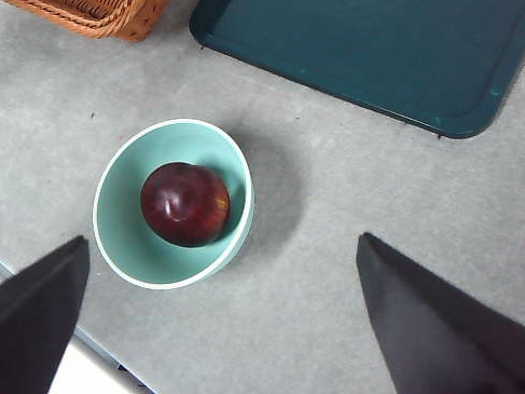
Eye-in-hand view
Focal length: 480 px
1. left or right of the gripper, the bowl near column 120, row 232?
Left, I think.
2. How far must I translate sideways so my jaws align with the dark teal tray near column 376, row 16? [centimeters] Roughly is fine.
Estimate: 12 cm to the right.
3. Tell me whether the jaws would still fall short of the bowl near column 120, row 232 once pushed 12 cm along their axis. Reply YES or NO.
YES
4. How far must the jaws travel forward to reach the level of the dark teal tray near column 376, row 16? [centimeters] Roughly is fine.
About 29 cm.
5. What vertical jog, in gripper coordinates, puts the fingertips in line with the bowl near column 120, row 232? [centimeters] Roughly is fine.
It's 12 cm down in the gripper's frame.
